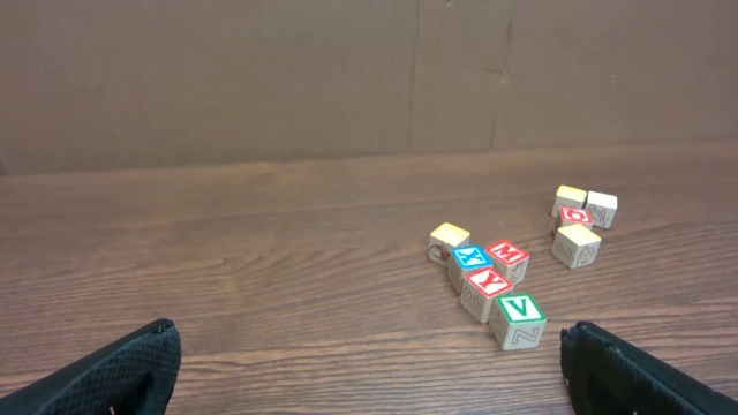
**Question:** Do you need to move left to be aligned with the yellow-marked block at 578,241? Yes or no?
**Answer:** No.

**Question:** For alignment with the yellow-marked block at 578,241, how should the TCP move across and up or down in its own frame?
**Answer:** Right: 0.202 m; down: 0.116 m.

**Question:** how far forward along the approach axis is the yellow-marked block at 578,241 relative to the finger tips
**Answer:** Approximately 0.241 m.

